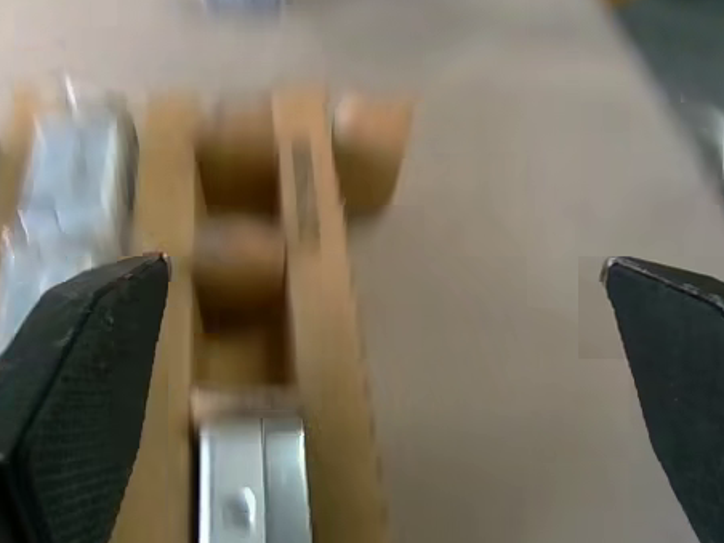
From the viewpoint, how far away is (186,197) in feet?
0.593

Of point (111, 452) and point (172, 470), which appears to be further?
point (172, 470)

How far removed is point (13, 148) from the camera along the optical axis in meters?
0.183

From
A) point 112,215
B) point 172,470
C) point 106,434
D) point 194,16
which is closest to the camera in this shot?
point 106,434

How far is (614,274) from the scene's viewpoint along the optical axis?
104mm

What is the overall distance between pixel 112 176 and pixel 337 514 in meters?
0.106

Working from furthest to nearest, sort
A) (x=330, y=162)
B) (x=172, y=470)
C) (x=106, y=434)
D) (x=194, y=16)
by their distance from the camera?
(x=194, y=16) → (x=330, y=162) → (x=172, y=470) → (x=106, y=434)

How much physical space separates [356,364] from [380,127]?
0.267 ft

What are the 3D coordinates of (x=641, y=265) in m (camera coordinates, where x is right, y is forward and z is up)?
(0.042, 0.098, 0.001)

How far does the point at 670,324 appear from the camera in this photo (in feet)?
0.286

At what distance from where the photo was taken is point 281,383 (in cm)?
18.2

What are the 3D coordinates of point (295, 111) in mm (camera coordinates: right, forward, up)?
(-22, 201, 52)

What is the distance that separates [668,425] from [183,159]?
0.149 metres

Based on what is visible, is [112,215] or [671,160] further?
[671,160]

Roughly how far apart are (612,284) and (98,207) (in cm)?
12.6

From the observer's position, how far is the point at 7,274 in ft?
0.489

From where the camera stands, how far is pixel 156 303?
3.77 inches

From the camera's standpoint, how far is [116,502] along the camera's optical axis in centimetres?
7.9

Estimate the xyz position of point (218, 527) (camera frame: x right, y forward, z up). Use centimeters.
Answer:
(-2.9, 13.0, -5.2)

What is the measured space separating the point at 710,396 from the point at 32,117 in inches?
7.48

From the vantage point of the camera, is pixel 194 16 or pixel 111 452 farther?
pixel 194 16

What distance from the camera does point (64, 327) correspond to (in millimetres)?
69

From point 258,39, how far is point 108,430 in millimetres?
228
